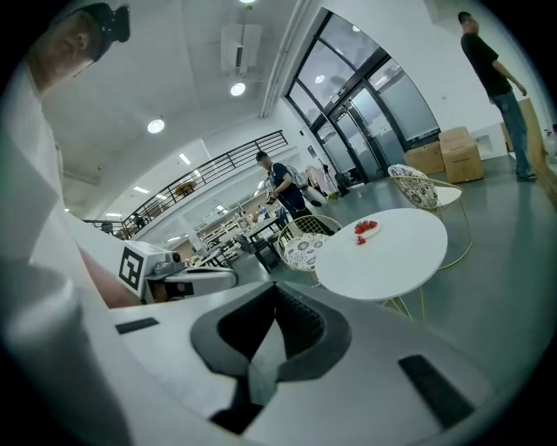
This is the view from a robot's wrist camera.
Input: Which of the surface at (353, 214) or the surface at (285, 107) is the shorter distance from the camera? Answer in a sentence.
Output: Of the surface at (353, 214) and the surface at (285, 107), the camera is closer to the surface at (353, 214).
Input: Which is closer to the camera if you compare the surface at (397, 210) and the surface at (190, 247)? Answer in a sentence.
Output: Comparing the surface at (397, 210) and the surface at (190, 247), the smaller distance from the camera belongs to the surface at (397, 210).
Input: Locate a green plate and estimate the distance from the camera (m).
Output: No green plate in view, so I can't say.
